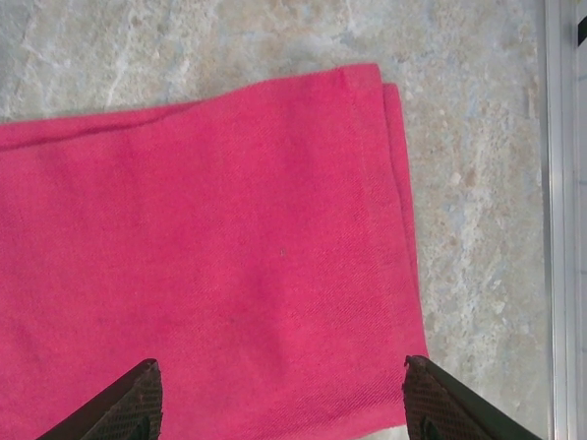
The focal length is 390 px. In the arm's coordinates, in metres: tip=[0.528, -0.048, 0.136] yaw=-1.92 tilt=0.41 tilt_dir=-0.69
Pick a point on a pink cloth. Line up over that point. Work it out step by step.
Pink cloth: at (225, 238)
Where the gripper would land: (250, 284)
Gap right in the image ~ -0.014 m
Gap up in the image ~ 0.026 m
Image right, in the arm's axes = (cos(yaw), sin(yaw)) = (cos(-1.92), sin(-1.92)) = (-0.342, -0.940)
Image up, in the arm's axes = (-sin(yaw), cos(yaw)) = (0.940, -0.342)
Move = gap right * image right + gap up * image up = -0.014 * (-0.342, -0.940) + 0.026 * (0.940, -0.342) = (0.029, 0.004) m
Target = tip + move = (0.528, -0.048) + (0.029, 0.004) = (0.557, -0.044) m
Length of the move = sqrt(0.029**2 + 0.004**2) = 0.029 m
Lined up before moving (within 0.02 m)? 0.029 >= 0.02, so no
